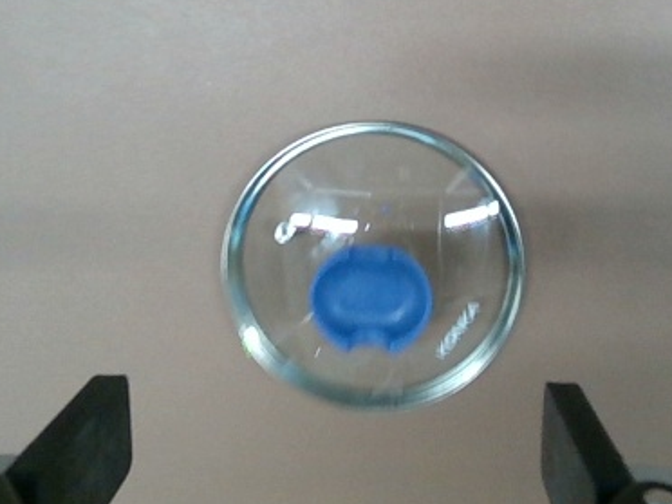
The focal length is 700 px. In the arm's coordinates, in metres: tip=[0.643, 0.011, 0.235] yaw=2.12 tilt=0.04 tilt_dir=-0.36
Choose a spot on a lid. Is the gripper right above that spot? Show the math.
Lid: at (373, 253)
Going straight down, the gripper lands at: (378, 218)
Error right in the image ≈ -0.001 m
Error up in the image ≈ -0.009 m
Image right, in the arm's axes = (cos(yaw), sin(yaw)) = (cos(2.12), sin(2.12)) = (-0.522, 0.853)
Image up, in the arm's axes = (-sin(yaw), cos(yaw)) = (-0.853, -0.522)
Move = error right · image right + error up · image up = -0.001 · (-0.522, 0.853) + (-0.009) · (-0.853, -0.522) = (0.008, 0.004) m
Target = tip + move = (0.643, 0.011) + (0.008, 0.004) = (0.651, 0.015) m
Length of the move = √(0.008² + 0.004²) = 0.009 m
Lined up (within 0.02 m)? 0.009 < 0.02, so yes
